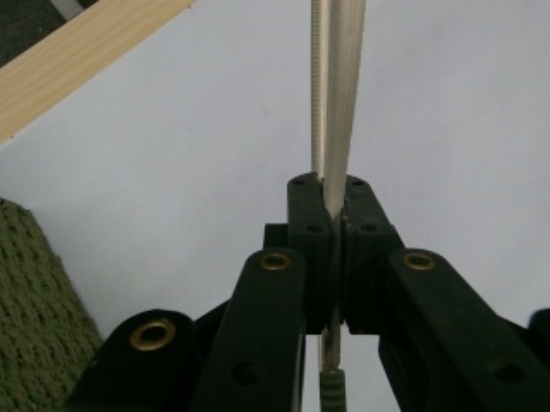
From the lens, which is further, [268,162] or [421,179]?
[268,162]

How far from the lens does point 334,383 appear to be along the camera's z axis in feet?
0.334

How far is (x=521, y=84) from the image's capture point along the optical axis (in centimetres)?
29.3

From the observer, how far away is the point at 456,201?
0.270 m

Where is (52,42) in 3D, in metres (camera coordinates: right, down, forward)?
(-0.230, -0.170, 0.401)

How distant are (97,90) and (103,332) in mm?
213

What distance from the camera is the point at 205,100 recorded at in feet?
1.082

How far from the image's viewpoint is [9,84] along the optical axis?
38.7cm

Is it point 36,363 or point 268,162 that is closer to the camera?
point 36,363

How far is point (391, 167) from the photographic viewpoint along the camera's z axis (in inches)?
11.24

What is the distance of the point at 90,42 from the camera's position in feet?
1.271

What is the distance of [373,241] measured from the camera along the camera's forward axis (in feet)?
0.270

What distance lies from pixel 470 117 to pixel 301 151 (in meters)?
0.139

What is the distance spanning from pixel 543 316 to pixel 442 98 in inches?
10.95

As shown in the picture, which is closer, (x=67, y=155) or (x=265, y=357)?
(x=265, y=357)

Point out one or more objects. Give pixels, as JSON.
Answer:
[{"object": "bar", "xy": [337, 103]}]

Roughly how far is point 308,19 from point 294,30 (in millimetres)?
17

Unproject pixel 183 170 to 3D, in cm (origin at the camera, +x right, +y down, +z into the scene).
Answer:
(-7.4, -2.9, 31.1)
